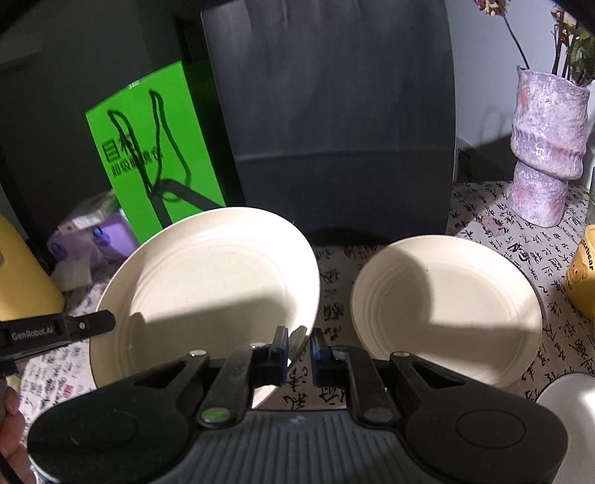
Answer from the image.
closest between the spot at pixel [193, 225] and the spot at pixel [479, 172] = The spot at pixel [193, 225].
distance camera to the spot at pixel [182, 104] = 264 millimeters.
the spot at pixel [298, 263] depth estimate = 187 millimeters.
distance between the spot at pixel [318, 212] and the spot at pixel [263, 215] = 142 millimeters.
the spot at pixel [248, 70] camera distance = 243 millimeters.
